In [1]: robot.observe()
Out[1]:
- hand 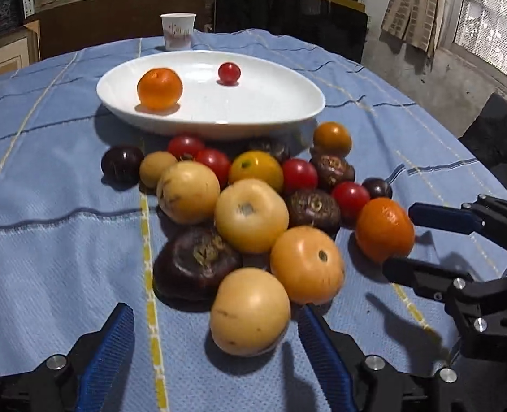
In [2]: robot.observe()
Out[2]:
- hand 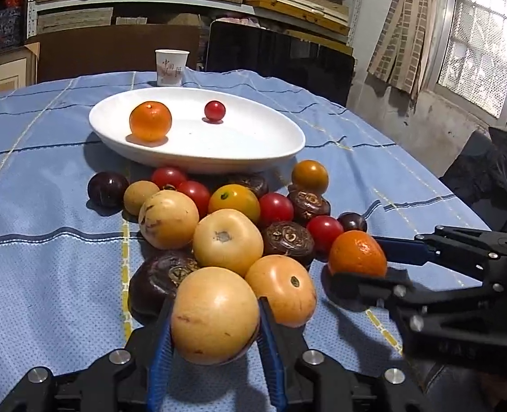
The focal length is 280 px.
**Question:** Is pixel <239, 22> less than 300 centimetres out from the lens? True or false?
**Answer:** True.

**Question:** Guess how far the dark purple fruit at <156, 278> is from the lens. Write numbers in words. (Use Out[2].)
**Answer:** Thirteen centimetres.

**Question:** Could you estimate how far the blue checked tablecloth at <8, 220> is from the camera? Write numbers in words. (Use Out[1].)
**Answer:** Fifteen centimetres.

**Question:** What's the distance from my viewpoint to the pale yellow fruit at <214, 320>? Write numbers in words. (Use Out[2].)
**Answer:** Nine centimetres.

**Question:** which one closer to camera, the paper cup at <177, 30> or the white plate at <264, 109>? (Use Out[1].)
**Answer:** The white plate.

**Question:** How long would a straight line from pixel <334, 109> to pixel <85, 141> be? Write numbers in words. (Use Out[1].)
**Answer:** Thirty-two centimetres.

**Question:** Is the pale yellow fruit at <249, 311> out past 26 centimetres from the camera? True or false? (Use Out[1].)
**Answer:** False.

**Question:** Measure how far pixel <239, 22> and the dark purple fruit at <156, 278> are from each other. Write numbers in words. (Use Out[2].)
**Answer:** One hundred fifty-nine centimetres.

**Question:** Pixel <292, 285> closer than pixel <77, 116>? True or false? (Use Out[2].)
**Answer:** True.

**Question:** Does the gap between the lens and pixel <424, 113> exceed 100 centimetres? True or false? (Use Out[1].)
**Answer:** False.

